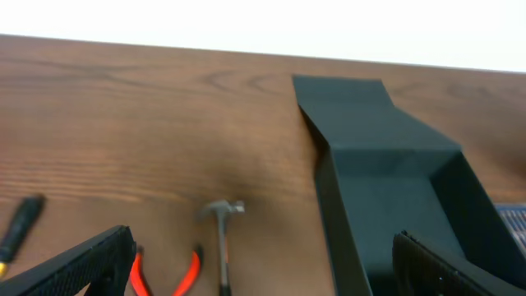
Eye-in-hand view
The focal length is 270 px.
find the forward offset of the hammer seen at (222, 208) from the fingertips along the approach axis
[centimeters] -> 21.1 centimeters.
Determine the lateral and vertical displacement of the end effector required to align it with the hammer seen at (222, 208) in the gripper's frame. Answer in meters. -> Left 0.056 meters and down 0.155 meters.
